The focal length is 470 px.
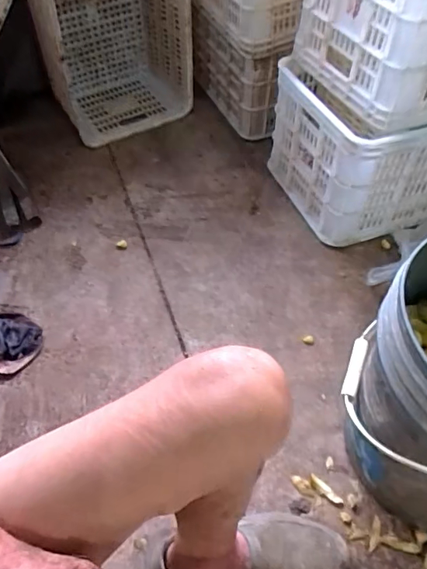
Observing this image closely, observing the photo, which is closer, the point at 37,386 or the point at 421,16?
the point at 421,16

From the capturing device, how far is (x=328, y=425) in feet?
2.764

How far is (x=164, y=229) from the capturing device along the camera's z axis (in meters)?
1.110

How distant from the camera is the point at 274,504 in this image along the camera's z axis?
760 mm

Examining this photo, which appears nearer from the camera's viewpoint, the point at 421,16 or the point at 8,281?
the point at 421,16

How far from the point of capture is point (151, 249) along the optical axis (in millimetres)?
1075

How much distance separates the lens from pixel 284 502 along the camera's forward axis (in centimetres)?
76.1

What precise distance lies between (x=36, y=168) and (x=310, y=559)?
1.138 meters

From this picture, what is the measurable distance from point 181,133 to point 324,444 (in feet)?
3.123

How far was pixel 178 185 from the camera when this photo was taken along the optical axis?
121.7 cm

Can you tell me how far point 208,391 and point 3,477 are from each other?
179 millimetres

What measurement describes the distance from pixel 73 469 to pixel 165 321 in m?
0.598

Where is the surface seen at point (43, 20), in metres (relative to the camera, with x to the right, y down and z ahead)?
(-0.432, -0.672, 1.120)

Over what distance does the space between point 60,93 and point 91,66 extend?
146 millimetres

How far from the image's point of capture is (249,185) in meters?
1.198

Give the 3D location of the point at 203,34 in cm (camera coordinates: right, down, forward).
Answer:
(-3.1, -72.5, 131.4)

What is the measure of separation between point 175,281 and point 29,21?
97.7 cm

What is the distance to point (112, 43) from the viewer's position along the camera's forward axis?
4.582ft

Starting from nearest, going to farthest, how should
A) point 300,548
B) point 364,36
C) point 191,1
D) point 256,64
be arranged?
point 300,548
point 364,36
point 256,64
point 191,1

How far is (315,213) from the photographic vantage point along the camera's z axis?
108.1 centimetres

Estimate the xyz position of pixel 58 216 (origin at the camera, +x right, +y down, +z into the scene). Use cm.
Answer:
(-39.2, -17.1, 114.4)

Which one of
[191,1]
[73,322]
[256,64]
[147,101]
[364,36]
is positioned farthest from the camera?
[147,101]

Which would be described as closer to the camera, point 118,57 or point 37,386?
point 37,386
